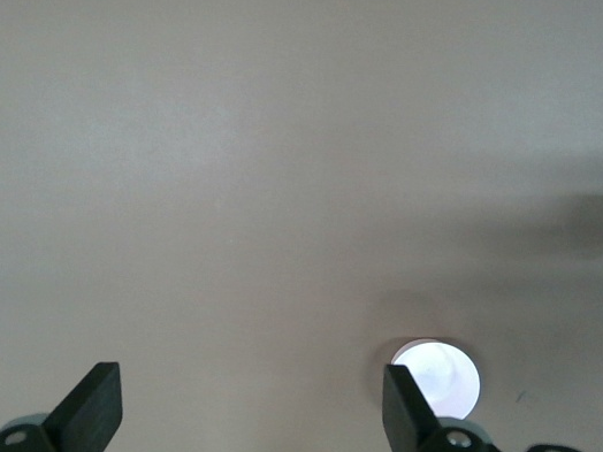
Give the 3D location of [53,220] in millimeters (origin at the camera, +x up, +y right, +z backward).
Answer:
(8, -359, -625)

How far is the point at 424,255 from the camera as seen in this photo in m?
0.615

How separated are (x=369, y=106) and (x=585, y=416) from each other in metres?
0.522

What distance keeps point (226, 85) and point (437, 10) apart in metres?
0.290

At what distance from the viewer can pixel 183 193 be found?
0.614 meters

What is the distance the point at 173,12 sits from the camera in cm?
58.4

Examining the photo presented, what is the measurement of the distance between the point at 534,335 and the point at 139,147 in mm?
602

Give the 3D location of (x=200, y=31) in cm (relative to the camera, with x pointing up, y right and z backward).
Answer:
(26.0, -13.5, -58.6)

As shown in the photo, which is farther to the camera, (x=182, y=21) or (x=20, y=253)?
(x=20, y=253)

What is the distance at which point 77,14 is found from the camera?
58.8cm

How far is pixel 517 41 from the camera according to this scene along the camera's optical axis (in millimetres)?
576

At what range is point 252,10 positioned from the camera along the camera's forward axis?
0.581 m

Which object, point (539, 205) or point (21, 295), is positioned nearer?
point (539, 205)

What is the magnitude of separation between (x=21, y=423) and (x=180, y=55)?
1.856ft

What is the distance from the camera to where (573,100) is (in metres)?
0.583

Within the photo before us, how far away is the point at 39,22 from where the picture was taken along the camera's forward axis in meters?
0.591

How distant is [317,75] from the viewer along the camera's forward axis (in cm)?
58.9

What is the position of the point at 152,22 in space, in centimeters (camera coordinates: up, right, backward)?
(27.5, -20.1, -58.6)

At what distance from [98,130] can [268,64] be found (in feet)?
0.834

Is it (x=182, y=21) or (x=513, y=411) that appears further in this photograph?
(x=513, y=411)

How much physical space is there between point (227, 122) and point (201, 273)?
21.3cm
